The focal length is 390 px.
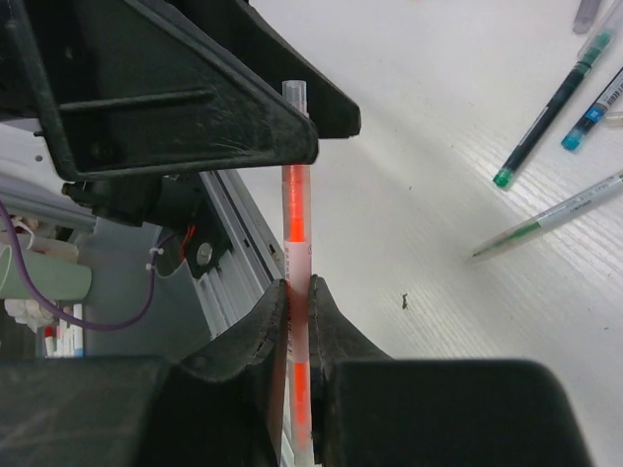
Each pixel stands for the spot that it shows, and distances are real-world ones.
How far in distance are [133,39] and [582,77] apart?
26.7 centimetres

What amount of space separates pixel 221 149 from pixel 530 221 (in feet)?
0.69

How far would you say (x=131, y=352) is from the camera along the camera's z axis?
547mm

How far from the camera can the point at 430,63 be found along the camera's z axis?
337 millimetres

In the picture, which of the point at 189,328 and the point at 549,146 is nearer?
the point at 549,146

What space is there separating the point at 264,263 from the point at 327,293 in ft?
0.99

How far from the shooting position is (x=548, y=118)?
25.5cm

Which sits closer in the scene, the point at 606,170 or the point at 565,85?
the point at 606,170

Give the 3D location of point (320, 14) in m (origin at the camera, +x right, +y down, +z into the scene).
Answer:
(0.011, -0.261, 0.462)

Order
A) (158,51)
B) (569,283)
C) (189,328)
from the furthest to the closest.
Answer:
(189,328), (569,283), (158,51)

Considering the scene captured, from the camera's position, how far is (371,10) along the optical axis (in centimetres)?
40.4

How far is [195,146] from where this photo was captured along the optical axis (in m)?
0.13

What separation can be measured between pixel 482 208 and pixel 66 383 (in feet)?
0.93

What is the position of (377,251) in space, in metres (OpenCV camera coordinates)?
(0.055, 0.015, 0.326)

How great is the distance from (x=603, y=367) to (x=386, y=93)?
270 mm

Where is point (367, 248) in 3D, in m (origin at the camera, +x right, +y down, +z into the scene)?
(0.048, 0.013, 0.333)

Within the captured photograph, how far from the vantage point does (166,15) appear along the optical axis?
0.388 ft

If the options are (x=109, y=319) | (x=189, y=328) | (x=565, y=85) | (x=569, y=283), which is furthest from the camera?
(x=109, y=319)

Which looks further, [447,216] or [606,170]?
[447,216]

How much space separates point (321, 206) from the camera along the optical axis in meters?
0.38

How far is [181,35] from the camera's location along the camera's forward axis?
11.6 cm

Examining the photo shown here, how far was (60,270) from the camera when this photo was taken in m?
0.65

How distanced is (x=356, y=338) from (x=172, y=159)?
8.8cm
